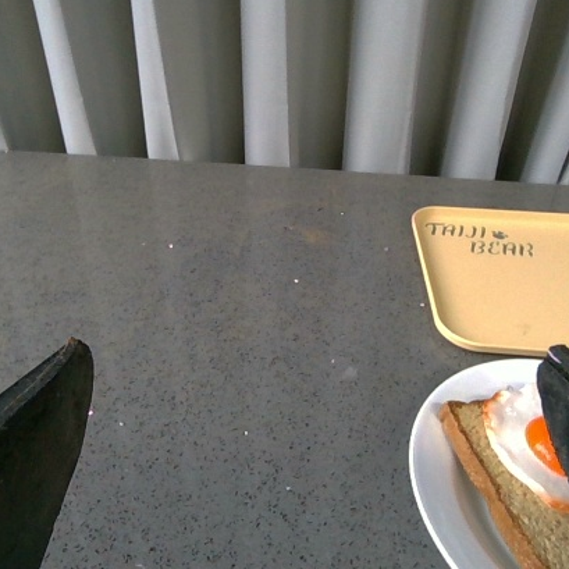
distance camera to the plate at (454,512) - 30.3cm
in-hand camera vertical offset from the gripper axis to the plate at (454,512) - down: 21.1cm
